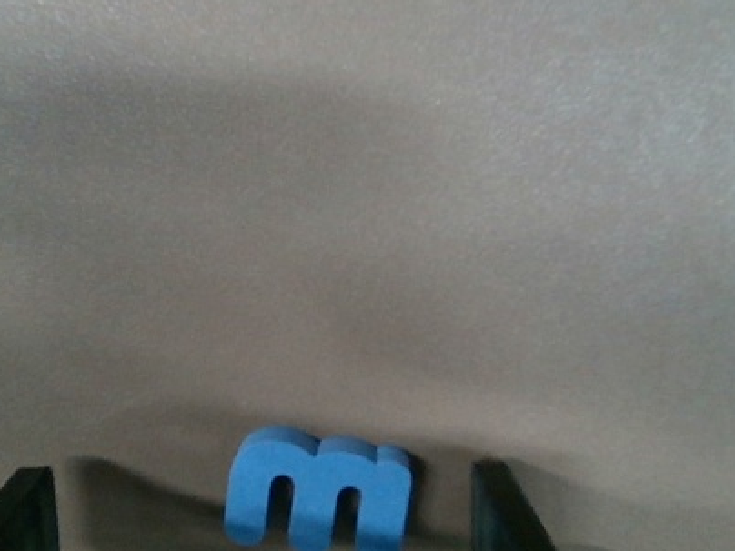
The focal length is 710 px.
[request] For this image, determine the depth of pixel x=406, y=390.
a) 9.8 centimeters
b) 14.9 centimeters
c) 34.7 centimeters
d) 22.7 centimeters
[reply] b
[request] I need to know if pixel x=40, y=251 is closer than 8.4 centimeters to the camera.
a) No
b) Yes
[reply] a
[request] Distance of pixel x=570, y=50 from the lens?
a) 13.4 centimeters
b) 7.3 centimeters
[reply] a
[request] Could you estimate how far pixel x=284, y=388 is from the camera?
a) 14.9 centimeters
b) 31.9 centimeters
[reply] a
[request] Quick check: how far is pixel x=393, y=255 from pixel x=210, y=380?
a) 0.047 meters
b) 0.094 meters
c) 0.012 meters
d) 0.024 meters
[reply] a
